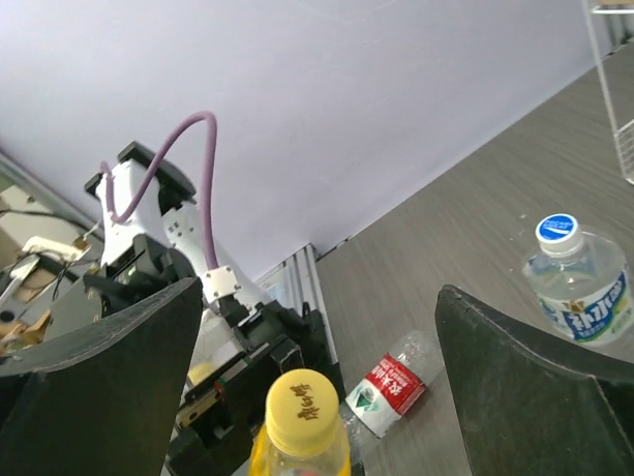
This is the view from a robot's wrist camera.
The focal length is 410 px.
The spot at pixel (x=418, y=128) and the spot at pixel (x=424, y=403) differ in depth, and the closer of them is the spot at pixel (x=424, y=403).
The depth gap between the spot at pixel (x=595, y=450) and the farther spot at pixel (x=189, y=37) is 60 centimeters.
Looking through the camera, the spot at pixel (x=60, y=454) is about 7 centimeters away.
The camera depth at the spot at pixel (x=386, y=426) is 47 centimeters.
